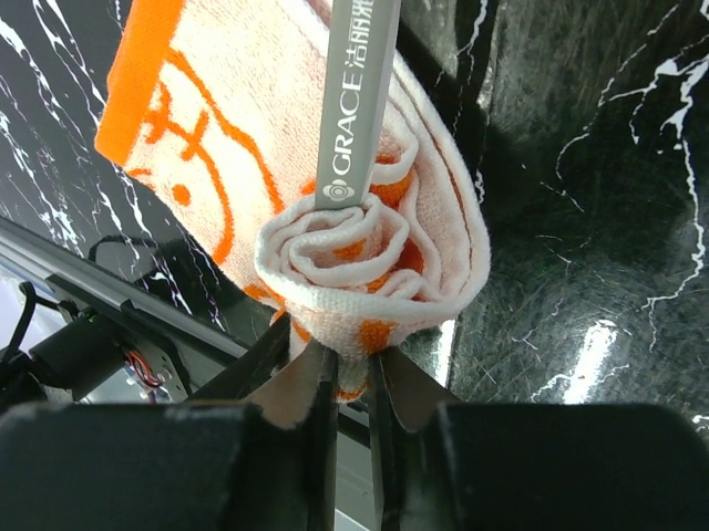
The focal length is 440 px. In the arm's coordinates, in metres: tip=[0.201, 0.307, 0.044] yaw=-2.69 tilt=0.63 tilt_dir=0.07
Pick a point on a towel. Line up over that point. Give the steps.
Towel: pixel (211, 118)
Spot straight below the gripper: (403, 275)
Gap right in the picture ~ -0.070 m
Gap up in the picture ~ 0.055 m
Picture right, in the arm's axes = (cos(yaw), sin(yaw)) = (cos(-2.69), sin(-2.69)) = (-0.900, -0.436)
Picture up, in the arm's axes = (-sin(yaw), cos(yaw)) = (0.436, -0.900)
Move = gap right * picture right + gap up * picture up = -0.070 * (-0.900, -0.436) + 0.055 * (0.436, -0.900) = (0.087, -0.019) m
New position = tip + move = (0.201, 0.307) + (0.087, -0.019) = (0.288, 0.288) m
Length of the move = sqrt(0.087**2 + (-0.019)**2) = 0.089 m
Lined up to begin with (within 0.02 m)? 0.089 >= 0.02, so no
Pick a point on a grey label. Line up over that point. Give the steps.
Grey label: pixel (366, 24)
Spot straight below the gripper: (403, 275)
Gap right in the picture ~ 0.007 m, after correcting for the viewing angle (in raw pixels, the point is left of the landing spot)
Gap up in the picture ~ 0.092 m
Picture right, in the arm's axes = (cos(yaw), sin(yaw)) = (cos(-2.69), sin(-2.69)) = (-0.900, -0.436)
Picture up, in the arm's axes = (-sin(yaw), cos(yaw)) = (0.436, -0.900)
Move = gap right * picture right + gap up * picture up = 0.007 * (-0.900, -0.436) + 0.092 * (0.436, -0.900) = (0.034, -0.086) m
New position = tip + move = (0.201, 0.307) + (0.034, -0.086) = (0.235, 0.221) m
Length of the move = sqrt(0.034**2 + (-0.086)**2) = 0.092 m
Lined up to begin with (within 0.02 m)? 0.092 >= 0.02, so no
